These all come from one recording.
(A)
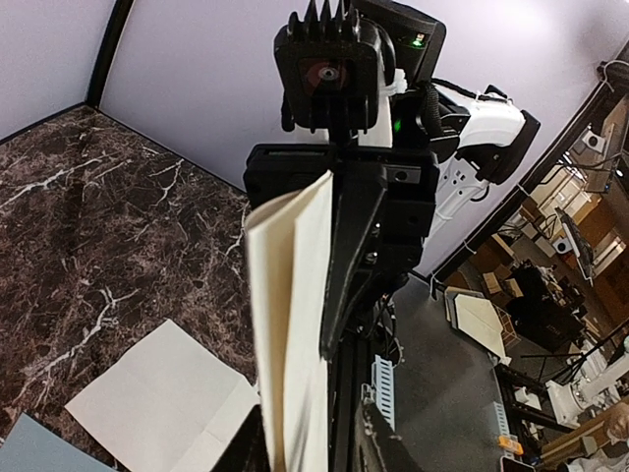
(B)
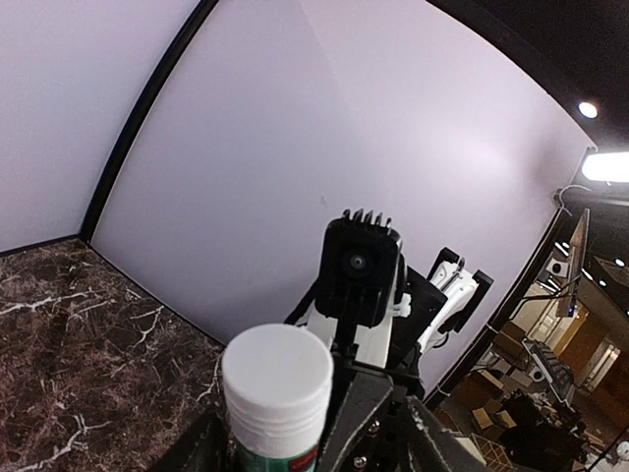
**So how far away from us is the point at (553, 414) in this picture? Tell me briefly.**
100 inches, roughly.

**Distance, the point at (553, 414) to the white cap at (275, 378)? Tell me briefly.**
Estimated: 158 inches.

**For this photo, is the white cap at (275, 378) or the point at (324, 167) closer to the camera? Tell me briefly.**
The white cap at (275, 378) is closer.

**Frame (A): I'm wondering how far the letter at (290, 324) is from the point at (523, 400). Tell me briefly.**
Close to 36 inches.

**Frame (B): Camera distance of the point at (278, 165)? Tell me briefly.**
That's 29 inches.

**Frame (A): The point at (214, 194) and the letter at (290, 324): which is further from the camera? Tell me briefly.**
The point at (214, 194) is farther.

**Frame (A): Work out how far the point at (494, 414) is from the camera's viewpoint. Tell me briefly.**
About 24 inches.

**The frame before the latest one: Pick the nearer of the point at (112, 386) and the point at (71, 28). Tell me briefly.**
The point at (112, 386) is closer to the camera.

